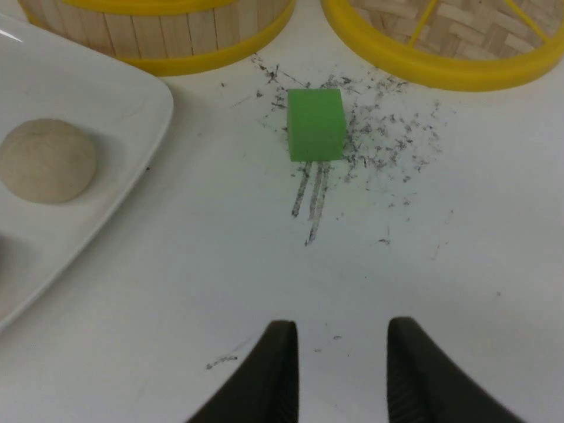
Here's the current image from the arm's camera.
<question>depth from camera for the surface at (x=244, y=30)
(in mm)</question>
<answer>Its depth is about 395 mm.</answer>
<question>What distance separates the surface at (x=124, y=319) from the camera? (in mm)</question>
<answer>Estimated at 295 mm.</answer>
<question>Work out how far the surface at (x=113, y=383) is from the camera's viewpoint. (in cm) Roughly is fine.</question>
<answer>It's 28 cm away.</answer>
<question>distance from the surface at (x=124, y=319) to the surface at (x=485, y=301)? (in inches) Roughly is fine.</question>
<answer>Approximately 8 in.</answer>
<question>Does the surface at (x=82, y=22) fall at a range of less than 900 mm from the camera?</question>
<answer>Yes.</answer>
